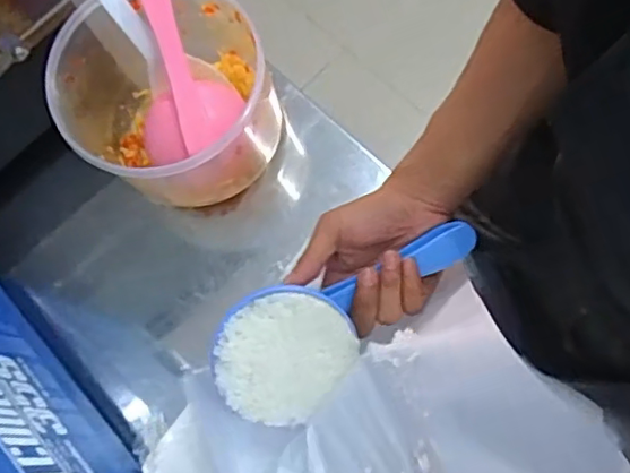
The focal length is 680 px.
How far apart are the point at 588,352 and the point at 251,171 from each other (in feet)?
1.027

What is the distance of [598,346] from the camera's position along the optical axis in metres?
0.469

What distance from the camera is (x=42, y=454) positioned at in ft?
1.356

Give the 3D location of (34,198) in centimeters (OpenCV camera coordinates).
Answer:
(-27.6, -3.8, 68.9)

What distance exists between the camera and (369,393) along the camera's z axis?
458 mm

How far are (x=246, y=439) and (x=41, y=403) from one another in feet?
0.459

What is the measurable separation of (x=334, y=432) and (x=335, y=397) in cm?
2.4

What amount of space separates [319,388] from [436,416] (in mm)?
88

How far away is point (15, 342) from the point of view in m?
0.509

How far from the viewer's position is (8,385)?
44.6 cm

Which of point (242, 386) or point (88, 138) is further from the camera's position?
point (88, 138)

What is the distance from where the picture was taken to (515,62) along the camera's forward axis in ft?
1.413

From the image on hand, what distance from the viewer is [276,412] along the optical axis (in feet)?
1.539

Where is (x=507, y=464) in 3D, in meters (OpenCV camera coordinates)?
(0.111, 0.131, 0.391)

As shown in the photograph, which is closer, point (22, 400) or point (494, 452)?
point (494, 452)

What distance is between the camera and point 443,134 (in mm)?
478

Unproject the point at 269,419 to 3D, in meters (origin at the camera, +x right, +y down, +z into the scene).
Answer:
(-0.030, 0.124, 0.470)

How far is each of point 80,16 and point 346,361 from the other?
1.117 feet

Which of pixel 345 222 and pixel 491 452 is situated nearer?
pixel 491 452

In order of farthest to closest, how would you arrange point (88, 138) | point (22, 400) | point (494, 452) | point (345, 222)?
point (88, 138), point (345, 222), point (22, 400), point (494, 452)

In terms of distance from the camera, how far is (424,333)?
17.23 inches

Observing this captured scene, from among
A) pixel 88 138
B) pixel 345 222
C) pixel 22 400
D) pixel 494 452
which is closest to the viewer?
pixel 494 452

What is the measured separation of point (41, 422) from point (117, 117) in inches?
11.91
